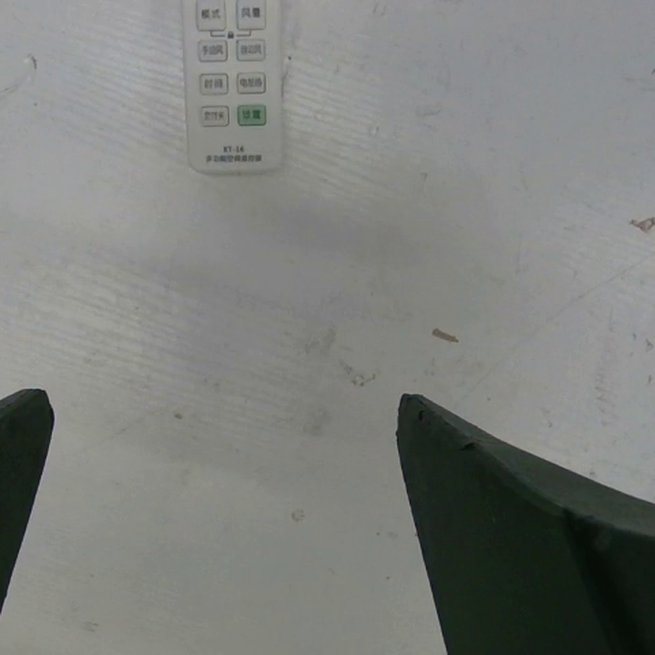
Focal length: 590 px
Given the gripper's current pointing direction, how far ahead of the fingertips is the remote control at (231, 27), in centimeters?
13.6 cm.
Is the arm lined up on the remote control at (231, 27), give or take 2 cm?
No.
